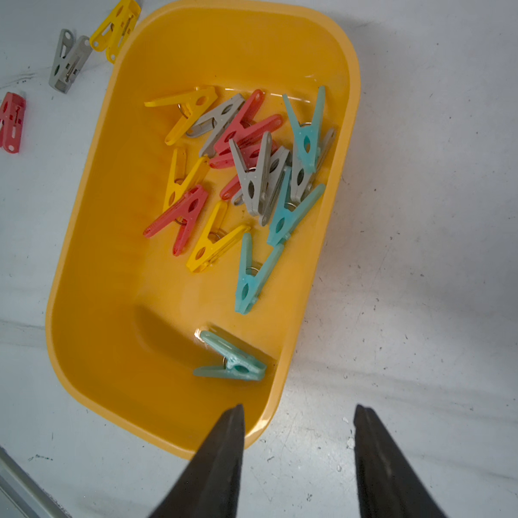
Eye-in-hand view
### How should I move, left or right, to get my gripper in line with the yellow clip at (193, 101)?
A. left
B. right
A.

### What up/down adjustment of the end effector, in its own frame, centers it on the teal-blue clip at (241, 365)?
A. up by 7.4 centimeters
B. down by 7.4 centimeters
B.

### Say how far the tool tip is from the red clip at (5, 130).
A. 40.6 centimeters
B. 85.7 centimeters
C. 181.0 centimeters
A.

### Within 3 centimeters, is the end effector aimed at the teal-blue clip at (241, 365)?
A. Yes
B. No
B.

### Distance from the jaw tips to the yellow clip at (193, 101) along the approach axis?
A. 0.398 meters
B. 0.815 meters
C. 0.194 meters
C.

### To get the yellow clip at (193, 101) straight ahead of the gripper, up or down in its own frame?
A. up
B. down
A.

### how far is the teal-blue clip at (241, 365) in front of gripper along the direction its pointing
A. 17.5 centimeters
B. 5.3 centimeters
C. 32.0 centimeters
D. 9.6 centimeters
D.

